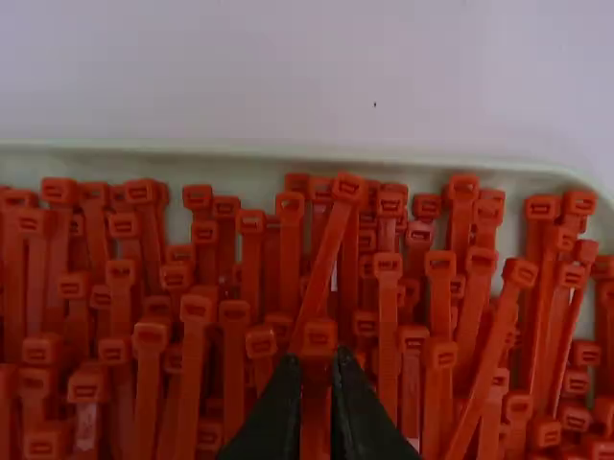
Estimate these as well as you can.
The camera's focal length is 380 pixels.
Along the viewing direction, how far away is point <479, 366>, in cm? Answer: approx. 11.6 centimeters
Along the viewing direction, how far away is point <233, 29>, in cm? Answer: approx. 13.9 centimeters
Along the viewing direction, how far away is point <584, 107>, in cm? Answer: approx. 14.5 centimeters
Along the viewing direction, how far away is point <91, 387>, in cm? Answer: approx. 10.6 centimeters
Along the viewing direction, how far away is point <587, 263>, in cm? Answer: approx. 12.9 centimeters
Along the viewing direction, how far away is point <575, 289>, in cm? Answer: approx. 13.0 centimeters
